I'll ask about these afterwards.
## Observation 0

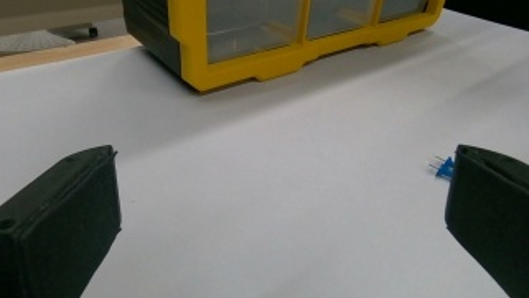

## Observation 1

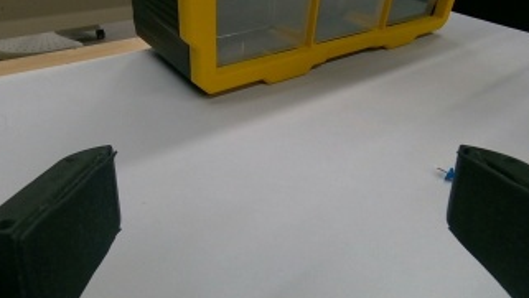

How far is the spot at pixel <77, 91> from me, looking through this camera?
about 32.2 cm
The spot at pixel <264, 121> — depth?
about 30.3 cm
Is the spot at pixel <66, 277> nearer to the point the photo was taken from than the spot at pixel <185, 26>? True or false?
true
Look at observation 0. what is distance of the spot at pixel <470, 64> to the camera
about 42.1 cm
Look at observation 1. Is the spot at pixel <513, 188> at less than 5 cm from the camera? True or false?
false
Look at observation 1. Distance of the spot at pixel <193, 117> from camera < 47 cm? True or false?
true
